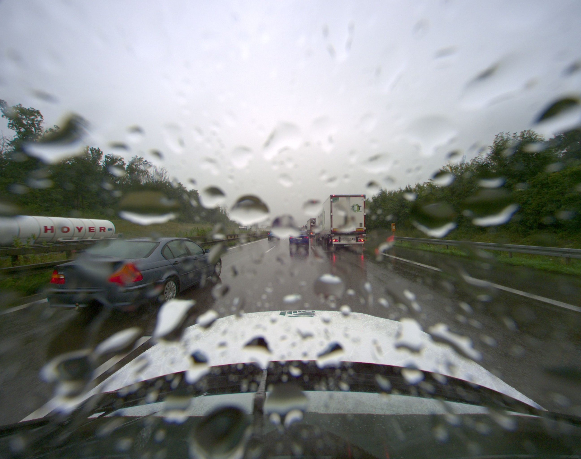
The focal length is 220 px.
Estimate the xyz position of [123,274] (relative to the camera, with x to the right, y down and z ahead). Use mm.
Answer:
(-2732, 727, 3473)

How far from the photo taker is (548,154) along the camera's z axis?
1250 cm

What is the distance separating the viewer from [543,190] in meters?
11.4

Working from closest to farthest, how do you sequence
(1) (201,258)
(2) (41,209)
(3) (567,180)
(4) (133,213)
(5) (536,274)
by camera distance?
(1) (201,258) < (5) (536,274) < (3) (567,180) < (2) (41,209) < (4) (133,213)

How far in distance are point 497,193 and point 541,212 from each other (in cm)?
326

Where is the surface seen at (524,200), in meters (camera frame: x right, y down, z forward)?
(12.73, -1.53, 12.01)

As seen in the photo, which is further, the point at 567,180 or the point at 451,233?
the point at 451,233

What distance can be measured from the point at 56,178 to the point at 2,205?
23.7 m

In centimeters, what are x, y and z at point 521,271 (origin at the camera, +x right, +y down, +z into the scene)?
(890, 168, 854)

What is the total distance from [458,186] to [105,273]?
914 inches

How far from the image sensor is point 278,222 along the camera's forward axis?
139ft

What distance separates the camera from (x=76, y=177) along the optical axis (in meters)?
56.8

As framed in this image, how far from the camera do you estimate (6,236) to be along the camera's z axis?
14676 mm

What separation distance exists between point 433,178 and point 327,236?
632 inches

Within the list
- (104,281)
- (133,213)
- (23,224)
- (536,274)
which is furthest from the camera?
(133,213)

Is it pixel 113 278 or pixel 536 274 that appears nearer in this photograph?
pixel 113 278

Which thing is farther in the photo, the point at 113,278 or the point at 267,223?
the point at 267,223

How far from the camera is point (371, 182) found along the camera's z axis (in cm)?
1563

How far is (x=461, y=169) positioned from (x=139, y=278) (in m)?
24.8

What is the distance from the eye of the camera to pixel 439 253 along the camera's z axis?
13.4 metres

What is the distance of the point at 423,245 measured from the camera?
57.4 ft

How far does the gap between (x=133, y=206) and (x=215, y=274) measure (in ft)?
250

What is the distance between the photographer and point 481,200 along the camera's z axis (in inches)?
626
